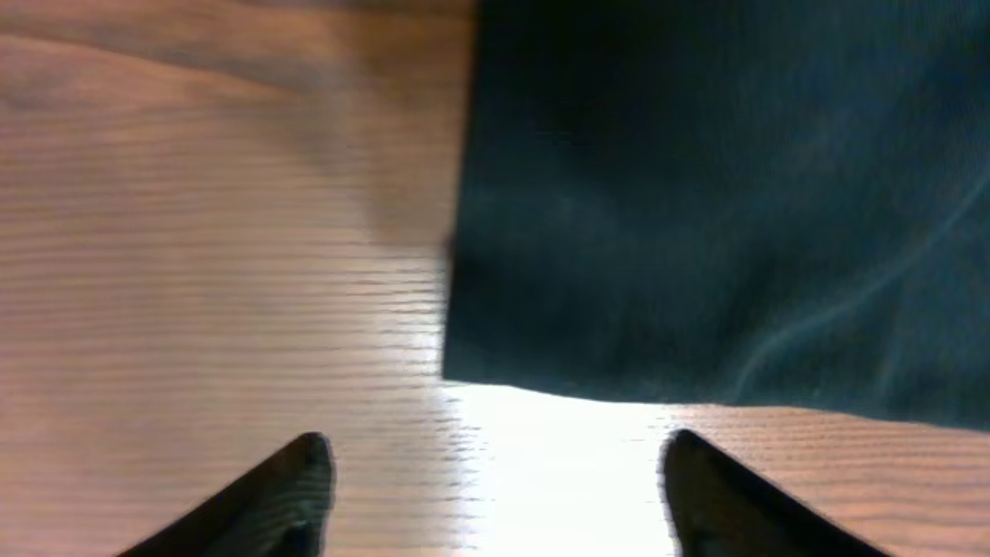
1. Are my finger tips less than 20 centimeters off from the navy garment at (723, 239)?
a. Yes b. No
a.
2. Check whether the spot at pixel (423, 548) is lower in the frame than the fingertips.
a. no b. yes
b.
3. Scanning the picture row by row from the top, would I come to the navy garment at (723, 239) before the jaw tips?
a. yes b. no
a.
